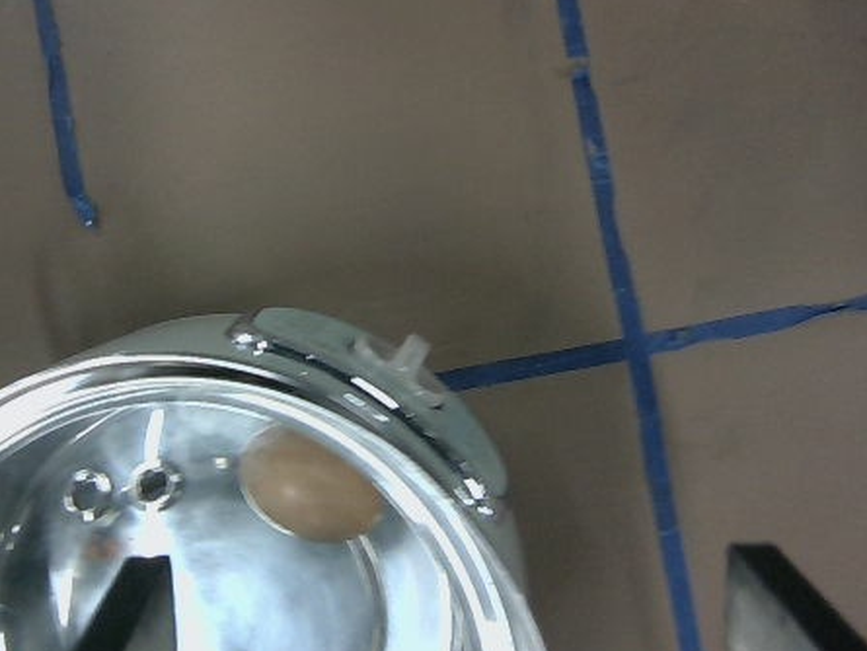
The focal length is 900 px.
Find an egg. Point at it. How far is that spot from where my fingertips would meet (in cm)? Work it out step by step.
Where the fingertips would meet: at (444, 574), depth ≈ 16.0 cm
Egg: at (310, 490), depth ≈ 33.8 cm
Forward = object depth - fingertip depth = 33.8 - 16.0 = 17.8 cm
Right of the fingertips ≈ -3.8 cm
Down from the fingertips ≈ 3.6 cm
Distance = √(forward² + right² + down²) = √(17.8² + (-3.8)² + 3.6²) = 18.6 cm
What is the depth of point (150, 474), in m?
0.371
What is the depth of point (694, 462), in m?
0.401
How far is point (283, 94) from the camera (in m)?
0.418
